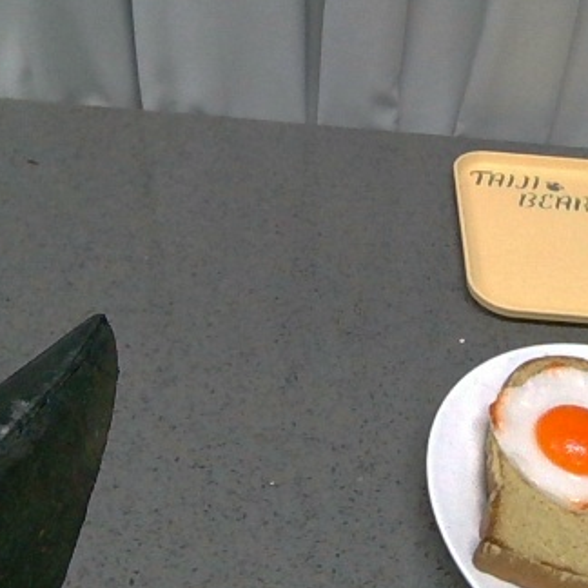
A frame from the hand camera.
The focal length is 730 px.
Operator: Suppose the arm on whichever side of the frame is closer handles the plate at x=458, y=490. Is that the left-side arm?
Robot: no
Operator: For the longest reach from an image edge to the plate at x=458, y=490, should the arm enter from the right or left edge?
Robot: left
